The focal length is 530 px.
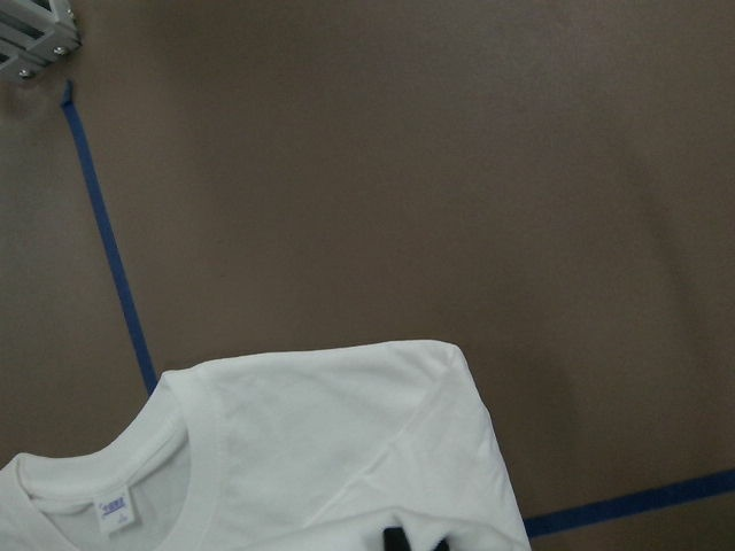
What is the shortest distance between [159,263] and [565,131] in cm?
25.6

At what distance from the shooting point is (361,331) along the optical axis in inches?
11.89

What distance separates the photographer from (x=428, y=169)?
11.51 inches

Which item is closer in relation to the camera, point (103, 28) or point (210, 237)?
point (210, 237)

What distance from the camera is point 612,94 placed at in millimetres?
265

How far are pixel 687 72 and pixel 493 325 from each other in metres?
0.154

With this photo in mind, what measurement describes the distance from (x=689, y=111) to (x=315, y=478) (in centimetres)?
27.5

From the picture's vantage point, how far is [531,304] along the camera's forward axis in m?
0.275

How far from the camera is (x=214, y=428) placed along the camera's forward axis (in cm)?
32.7

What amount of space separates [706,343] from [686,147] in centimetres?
9.4

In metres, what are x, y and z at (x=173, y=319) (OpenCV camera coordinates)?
(-0.125, 0.029, 0.340)

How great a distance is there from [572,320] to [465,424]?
77 mm

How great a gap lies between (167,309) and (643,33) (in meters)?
0.311

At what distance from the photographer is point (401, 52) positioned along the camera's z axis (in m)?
0.298

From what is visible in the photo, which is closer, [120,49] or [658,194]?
[658,194]

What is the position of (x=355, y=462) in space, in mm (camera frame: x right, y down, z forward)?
(-8, 106, 300)

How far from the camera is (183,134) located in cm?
34.1

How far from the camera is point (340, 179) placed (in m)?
0.308

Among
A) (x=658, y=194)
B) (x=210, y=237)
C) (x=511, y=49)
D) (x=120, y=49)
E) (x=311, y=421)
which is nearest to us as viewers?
(x=658, y=194)

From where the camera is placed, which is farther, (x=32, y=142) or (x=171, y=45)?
(x=32, y=142)

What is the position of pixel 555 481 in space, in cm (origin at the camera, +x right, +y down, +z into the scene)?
(9.4, 10.5, 26.9)

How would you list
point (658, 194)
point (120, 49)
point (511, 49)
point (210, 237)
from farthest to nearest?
1. point (120, 49)
2. point (210, 237)
3. point (511, 49)
4. point (658, 194)

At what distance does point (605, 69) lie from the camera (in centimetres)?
26.6
